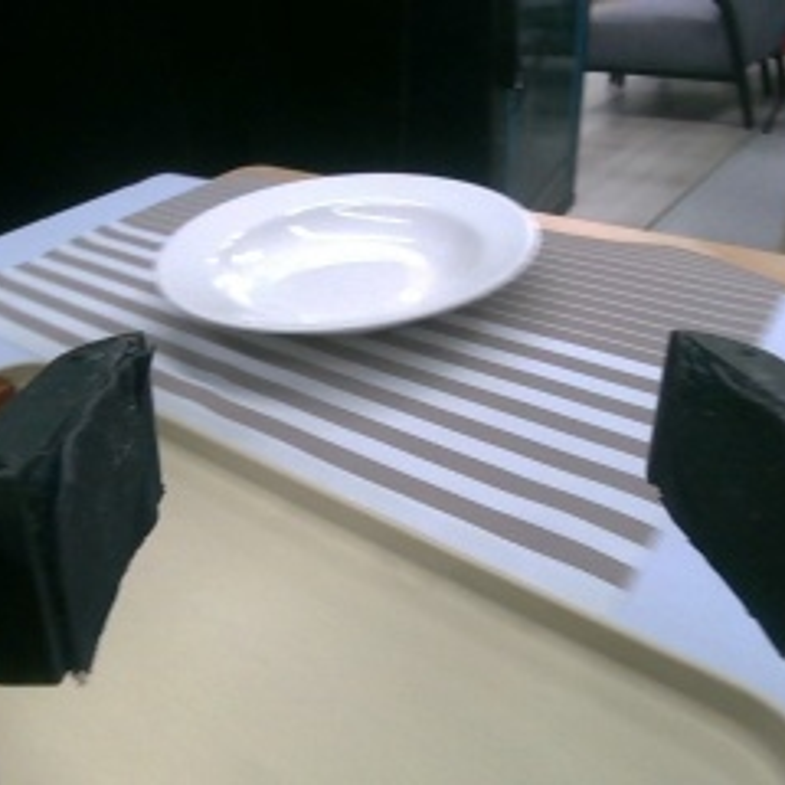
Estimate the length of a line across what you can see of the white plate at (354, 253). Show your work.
Real span: about 20.7 cm
Edges: (161, 253), (534, 253)
Span in the image = 534 - 161 = 373 px
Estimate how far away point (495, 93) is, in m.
1.464
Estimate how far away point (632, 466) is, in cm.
28.2
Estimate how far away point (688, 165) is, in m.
2.585
